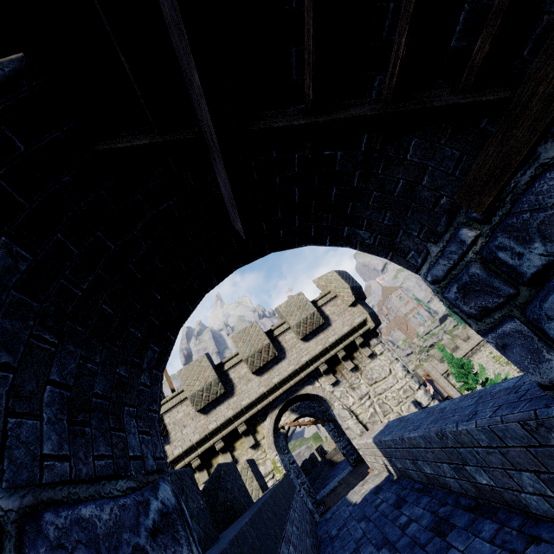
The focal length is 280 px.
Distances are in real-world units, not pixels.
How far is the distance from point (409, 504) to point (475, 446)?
3407 millimetres

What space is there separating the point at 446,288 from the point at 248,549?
125 inches

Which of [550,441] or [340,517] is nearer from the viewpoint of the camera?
[550,441]

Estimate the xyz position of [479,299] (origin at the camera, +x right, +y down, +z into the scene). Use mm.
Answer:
(1689, 191, 2305)

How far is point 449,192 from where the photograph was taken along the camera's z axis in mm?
2016

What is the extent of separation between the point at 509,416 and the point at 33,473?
11.3 feet

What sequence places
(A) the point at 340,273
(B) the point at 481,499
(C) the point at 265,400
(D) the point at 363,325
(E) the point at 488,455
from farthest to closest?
(A) the point at 340,273 > (D) the point at 363,325 > (C) the point at 265,400 > (B) the point at 481,499 > (E) the point at 488,455

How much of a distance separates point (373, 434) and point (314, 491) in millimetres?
12808

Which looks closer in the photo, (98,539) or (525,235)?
(98,539)

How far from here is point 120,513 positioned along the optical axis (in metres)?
1.41

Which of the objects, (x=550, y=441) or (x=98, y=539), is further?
(x=550, y=441)

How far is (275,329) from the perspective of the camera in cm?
1269

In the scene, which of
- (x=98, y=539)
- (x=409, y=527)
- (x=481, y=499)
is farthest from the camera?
(x=409, y=527)

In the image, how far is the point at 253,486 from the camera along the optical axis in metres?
7.87

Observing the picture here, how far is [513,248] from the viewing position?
1.85 m

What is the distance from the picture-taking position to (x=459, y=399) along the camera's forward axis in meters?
4.48

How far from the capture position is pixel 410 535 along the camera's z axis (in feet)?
14.6

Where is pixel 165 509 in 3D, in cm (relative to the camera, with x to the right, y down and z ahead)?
(-72, 150, 179)

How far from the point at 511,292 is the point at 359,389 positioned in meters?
10.5

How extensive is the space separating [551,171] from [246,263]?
8.09 feet

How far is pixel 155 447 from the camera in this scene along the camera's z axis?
2078mm

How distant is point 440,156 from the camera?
1893 millimetres

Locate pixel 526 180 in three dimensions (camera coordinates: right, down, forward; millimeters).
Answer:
(1429, -552, 1585)
